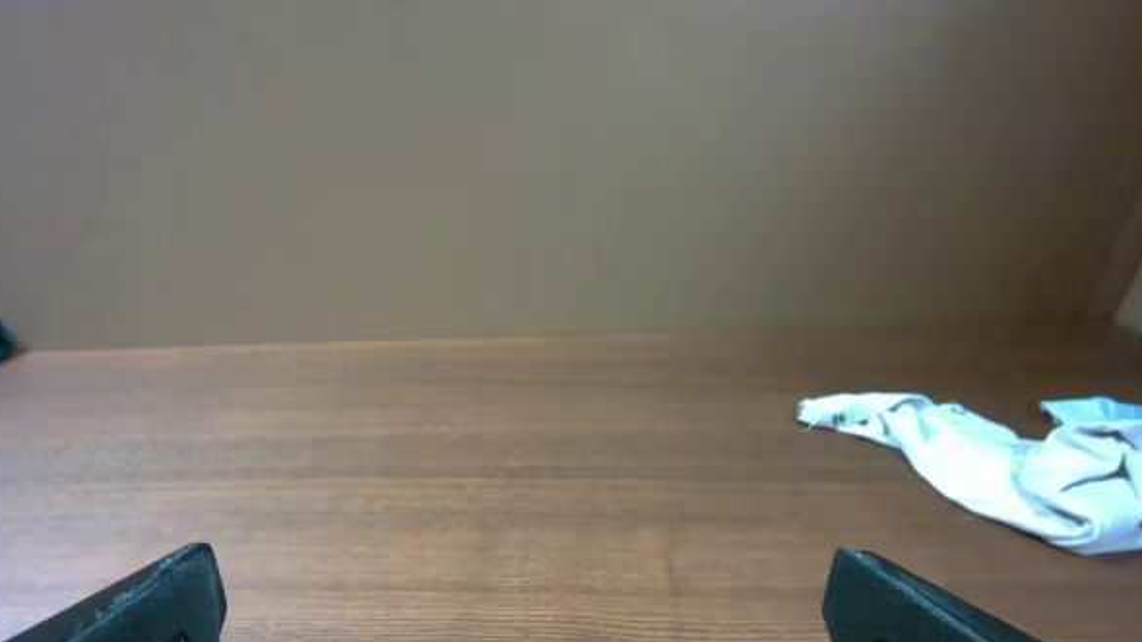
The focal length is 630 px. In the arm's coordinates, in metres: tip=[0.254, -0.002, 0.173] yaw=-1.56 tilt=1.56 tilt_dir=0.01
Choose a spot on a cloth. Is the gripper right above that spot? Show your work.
Cloth: at (1073, 485)
Spot straight below the gripper: below the picture
Gap right in the picture ≈ 0.301 m
Gap up in the picture ≈ 0.221 m
Picture right, in the arm's axes = (cos(yaw), sin(yaw)) = (cos(-1.56), sin(-1.56)) = (0.011, -1.000)
Picture up, in the arm's axes = (-sin(yaw), cos(yaw)) = (1.000, 0.011)
Move = gap right × picture right + gap up × picture up = 0.301 × (0.011, -1.000) + 0.221 × (1.000, 0.011) = (0.224, -0.299) m
Target = tip + move = (0.254, -0.002) + (0.224, -0.299) = (0.478, -0.301) m
Length of the move = √(0.224² + (-0.299)²) = 0.374 m
Lined up (within 0.02 m)? 0.374 ≥ 0.02, so no
